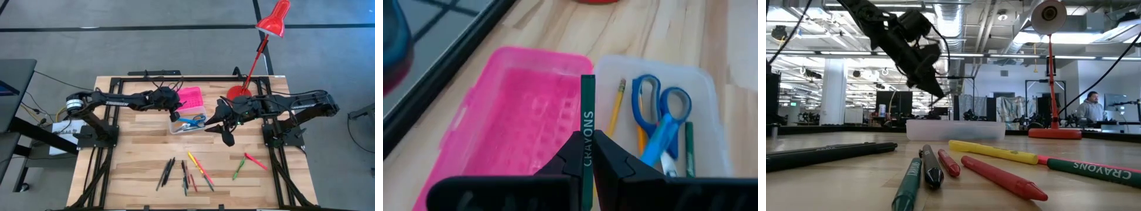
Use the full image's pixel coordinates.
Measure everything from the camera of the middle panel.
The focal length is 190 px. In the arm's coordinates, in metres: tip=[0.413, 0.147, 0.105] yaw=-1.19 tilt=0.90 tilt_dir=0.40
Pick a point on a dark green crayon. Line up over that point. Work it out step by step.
Dark green crayon: pixel (587, 126)
Going straight down, the gripper lands at: (589, 140)
Error right in the image: about -0.002 m
Error up in the image: about 0.001 m
Image right, in the arm's axes = (cos(yaw), sin(yaw)) = (cos(-1.19), sin(-1.19)) = (0.372, -0.928)
Image up, in the arm's axes = (-sin(yaw), cos(yaw)) = (0.928, 0.372)
Move = error right * image right + error up * image up = -0.002 * (0.372, -0.928) + 0.001 * (0.928, 0.372) = (0.000, 0.002) m
New position = tip + move = (0.413, 0.147) + (0.000, 0.002) = (0.413, 0.149) m
Distance to move = sqrt(0.000^2 + 0.002^2) = 0.002 m
Lined up to begin with (within 0.02 m)? 0.002 < 0.02, so yes
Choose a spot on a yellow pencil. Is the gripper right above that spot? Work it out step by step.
Yellow pencil: pixel (616, 108)
Going straight down, the gripper lands at: (589, 140)
Error right in the image: about 0.040 m
Error up in the image: about 0.075 m
Image right, in the arm's axes = (cos(yaw), sin(yaw)) = (cos(-1.19), sin(-1.19)) = (0.372, -0.928)
Image up, in the arm's axes = (-sin(yaw), cos(yaw)) = (0.928, 0.372)
Move = error right * image right + error up * image up = 0.040 * (0.372, -0.928) + 0.075 * (0.928, 0.372) = (0.084, -0.009) m
New position = tip + move = (0.413, 0.147) + (0.084, -0.009) = (0.497, 0.138) m
Distance to move = sqrt(0.084^2 + (-0.009)^2) = 0.084 m
Lined up (within 0.02 m)? 0.084 >= 0.02, so no
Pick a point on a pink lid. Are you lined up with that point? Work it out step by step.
Pink lid: pixel (526, 114)
Going straight down, the gripper lands at: (589, 140)
Error right in the image: about -0.067 m
Error up in the image: about 0.071 m
Image right, in the arm's axes = (cos(yaw), sin(yaw)) = (cos(-1.19), sin(-1.19)) = (0.372, -0.928)
Image up, in the arm's axes = (-sin(yaw), cos(yaw)) = (0.928, 0.372)
Move = error right * image right + error up * image up = -0.067 * (0.372, -0.928) + 0.071 * (0.928, 0.372) = (0.041, 0.089) m
New position = tip + move = (0.413, 0.147) + (0.041, 0.089) = (0.454, 0.236) m
Distance to move = sqrt(0.041^2 + 0.089^2) = 0.098 m
Lined up (within 0.02 m)? 0.098 >= 0.02, so no
